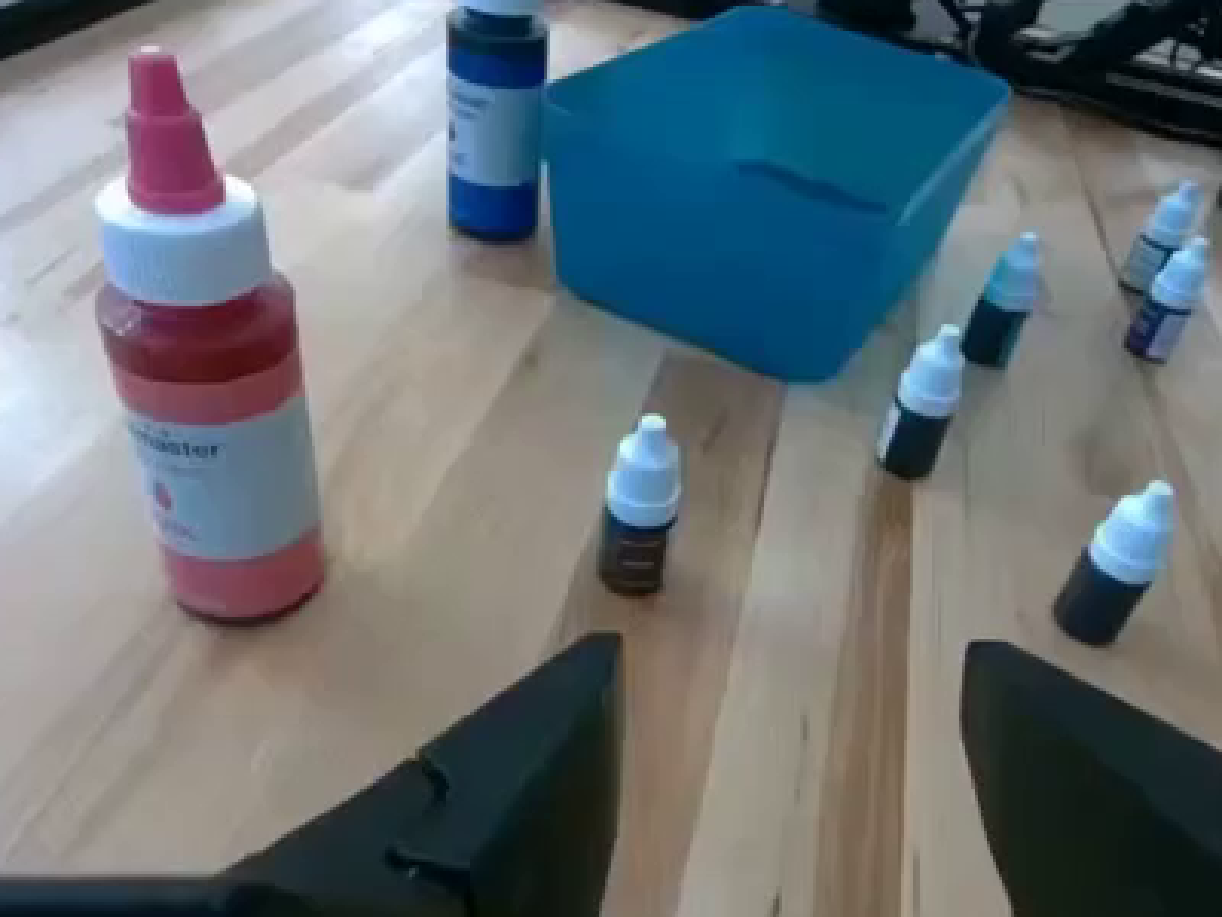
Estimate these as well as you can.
Measured end to end, the red cap at column 175, row 181 is approximately 2.5 centimetres.
